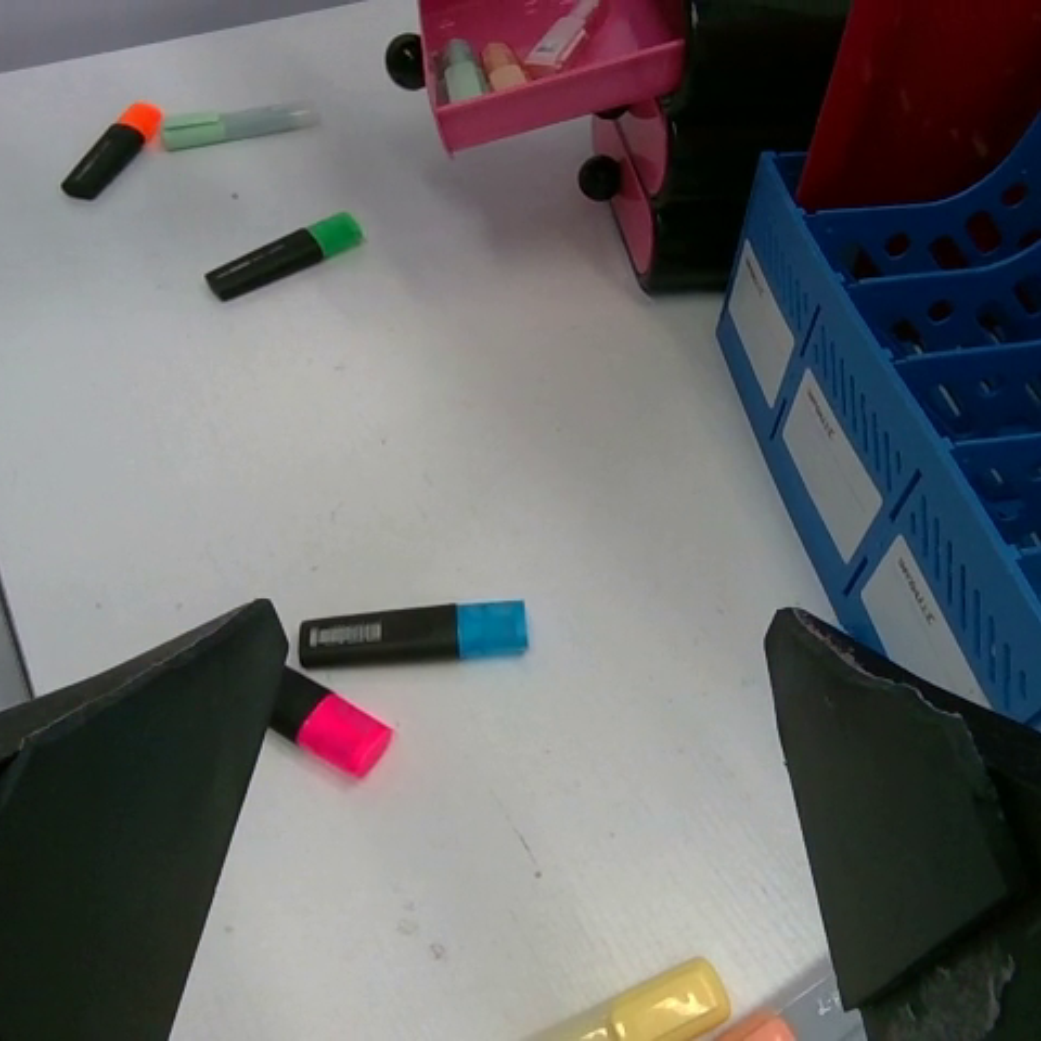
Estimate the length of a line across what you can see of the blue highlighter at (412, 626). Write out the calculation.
True span ≈ 2.4 cm
Edges: (411, 608), (414, 660)
Span in the image = √((414 - 411)² + (660 - 608)²) = 52 px
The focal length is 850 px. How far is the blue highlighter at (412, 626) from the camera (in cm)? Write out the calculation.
Distance = focal length · true span / span in the image = 850 · 2.4 / 52 = 39.2 cm
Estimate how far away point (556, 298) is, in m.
0.557
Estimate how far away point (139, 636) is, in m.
0.398
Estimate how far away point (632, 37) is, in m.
0.487
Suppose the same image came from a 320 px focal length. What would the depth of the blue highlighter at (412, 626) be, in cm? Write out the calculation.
Distance = focal length · true span / span in the image = 320 · 2.4 / 52 = 14.8 cm
